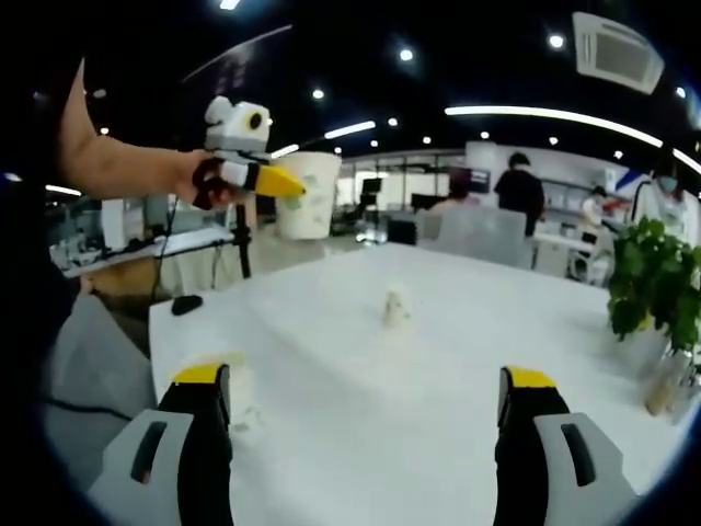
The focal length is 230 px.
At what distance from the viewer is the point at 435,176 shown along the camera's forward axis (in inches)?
208.46

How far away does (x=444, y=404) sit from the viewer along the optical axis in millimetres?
256

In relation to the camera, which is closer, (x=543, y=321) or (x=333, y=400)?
(x=333, y=400)

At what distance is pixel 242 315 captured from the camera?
480mm

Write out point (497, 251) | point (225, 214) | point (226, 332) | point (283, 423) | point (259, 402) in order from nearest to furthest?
point (283, 423), point (259, 402), point (226, 332), point (225, 214), point (497, 251)

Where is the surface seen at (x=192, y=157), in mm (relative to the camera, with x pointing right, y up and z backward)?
(-214, 139, -211)

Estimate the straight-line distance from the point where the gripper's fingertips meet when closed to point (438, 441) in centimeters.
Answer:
17.9

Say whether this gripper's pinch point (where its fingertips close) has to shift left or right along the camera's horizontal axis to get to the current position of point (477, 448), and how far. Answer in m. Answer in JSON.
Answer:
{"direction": "right", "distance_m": 0.120}

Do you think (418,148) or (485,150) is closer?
(485,150)

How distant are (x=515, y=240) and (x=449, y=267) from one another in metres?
0.382

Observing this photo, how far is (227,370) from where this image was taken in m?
0.096

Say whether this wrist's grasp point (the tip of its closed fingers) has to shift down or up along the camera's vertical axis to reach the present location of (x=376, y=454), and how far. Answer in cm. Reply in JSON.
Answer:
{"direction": "down", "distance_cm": 14.6}

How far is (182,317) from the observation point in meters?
0.435

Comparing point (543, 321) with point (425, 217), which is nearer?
point (543, 321)

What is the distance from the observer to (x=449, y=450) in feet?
0.605

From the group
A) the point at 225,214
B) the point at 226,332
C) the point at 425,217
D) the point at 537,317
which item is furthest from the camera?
the point at 425,217

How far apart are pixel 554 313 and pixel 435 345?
0.398 metres

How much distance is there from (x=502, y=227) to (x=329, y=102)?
12.167ft

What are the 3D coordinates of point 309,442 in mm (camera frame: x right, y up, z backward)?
(-59, -197, -202)

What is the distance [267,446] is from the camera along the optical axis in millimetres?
186

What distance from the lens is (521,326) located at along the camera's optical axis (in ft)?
1.408

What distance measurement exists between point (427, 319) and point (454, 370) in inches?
6.84

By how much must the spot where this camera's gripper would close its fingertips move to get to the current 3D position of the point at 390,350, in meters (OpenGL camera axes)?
(0.039, -0.089, -0.256)

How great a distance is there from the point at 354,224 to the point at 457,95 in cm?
390.7

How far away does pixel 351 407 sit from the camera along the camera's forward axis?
0.855ft

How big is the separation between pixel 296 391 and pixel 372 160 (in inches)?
240.83

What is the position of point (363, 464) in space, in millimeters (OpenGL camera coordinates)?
(2, -205, -177)
